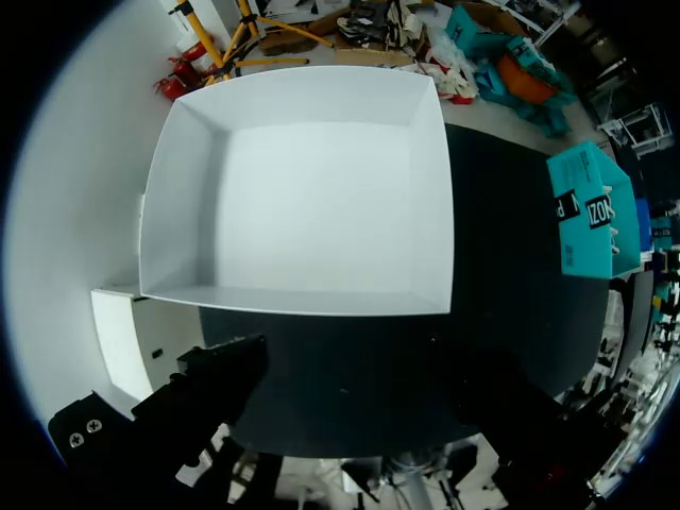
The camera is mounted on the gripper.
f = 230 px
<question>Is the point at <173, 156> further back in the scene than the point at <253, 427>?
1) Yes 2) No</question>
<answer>2) No</answer>
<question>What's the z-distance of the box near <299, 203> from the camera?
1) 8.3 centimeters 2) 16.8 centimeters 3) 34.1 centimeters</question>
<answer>3) 34.1 centimeters</answer>
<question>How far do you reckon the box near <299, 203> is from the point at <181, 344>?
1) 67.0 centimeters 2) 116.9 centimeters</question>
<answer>2) 116.9 centimeters</answer>
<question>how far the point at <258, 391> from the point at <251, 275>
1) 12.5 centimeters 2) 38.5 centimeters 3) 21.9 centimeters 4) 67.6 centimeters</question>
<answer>3) 21.9 centimeters</answer>
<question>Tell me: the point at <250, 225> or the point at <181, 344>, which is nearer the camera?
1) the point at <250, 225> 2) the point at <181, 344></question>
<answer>1) the point at <250, 225></answer>
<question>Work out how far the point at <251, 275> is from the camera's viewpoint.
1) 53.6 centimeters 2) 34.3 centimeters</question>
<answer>2) 34.3 centimeters</answer>
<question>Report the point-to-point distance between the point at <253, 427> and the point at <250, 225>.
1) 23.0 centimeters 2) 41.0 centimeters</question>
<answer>2) 41.0 centimeters</answer>
